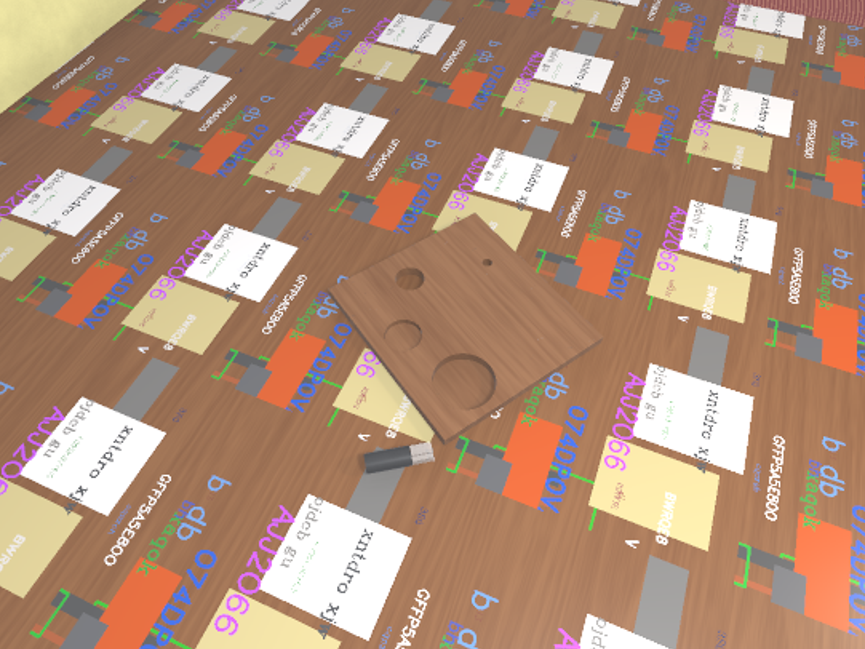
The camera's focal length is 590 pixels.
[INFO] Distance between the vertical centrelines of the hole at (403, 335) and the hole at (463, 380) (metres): 0.061 m
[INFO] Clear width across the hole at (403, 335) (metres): 0.029 m
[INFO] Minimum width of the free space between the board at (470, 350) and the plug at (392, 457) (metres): 0.009 m
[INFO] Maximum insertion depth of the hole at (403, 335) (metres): 0.005 m
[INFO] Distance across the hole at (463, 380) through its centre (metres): 0.048 m
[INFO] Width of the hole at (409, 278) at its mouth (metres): 0.024 m
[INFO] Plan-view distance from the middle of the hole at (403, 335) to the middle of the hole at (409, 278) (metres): 0.056 m
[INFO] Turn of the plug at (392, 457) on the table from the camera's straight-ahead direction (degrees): 78 deg
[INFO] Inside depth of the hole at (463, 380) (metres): 0.008 m
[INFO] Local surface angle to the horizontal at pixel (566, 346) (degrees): 0 deg
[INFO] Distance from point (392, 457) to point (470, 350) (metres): 0.104 m
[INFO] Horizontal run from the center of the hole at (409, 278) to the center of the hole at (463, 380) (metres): 0.105 m
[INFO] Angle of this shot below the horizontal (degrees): 55 deg
